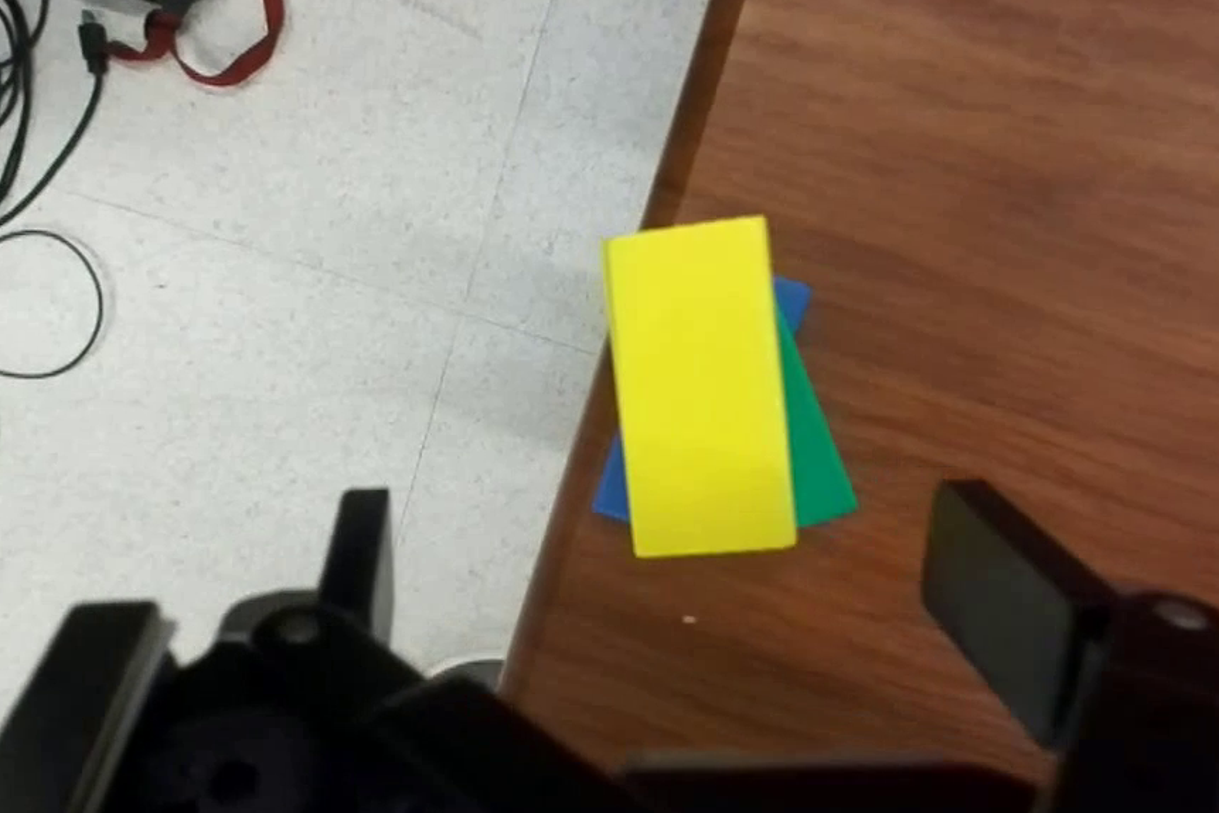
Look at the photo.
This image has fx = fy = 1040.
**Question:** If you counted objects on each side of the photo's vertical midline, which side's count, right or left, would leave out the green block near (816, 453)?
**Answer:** Left

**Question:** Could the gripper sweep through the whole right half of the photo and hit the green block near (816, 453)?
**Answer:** Yes

